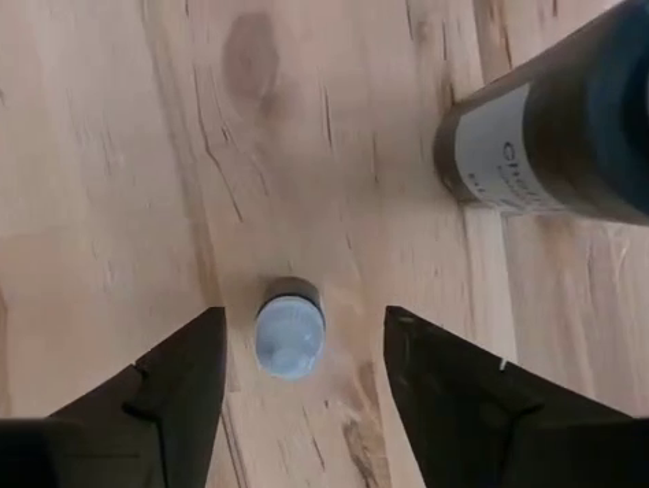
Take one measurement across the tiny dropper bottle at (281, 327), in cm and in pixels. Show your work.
Physical span: about 1.6 cm
Edge pixels: (256, 326), (323, 330)
Span in pixels = sqrt((323 - 256)^2 + (330 - 326)^2) = 67 px
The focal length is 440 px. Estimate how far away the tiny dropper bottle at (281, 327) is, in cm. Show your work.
Depth = focal length * physical span / span in pixels = 440 * 1.6 / 67 = 10.5 cm
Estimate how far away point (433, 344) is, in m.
0.08
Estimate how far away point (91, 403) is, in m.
0.06
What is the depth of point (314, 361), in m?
0.10
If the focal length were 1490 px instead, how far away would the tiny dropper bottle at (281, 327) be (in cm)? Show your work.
Depth = focal length * physical span / span in pixels = 1490 * 1.6 / 67 = 35.6 cm
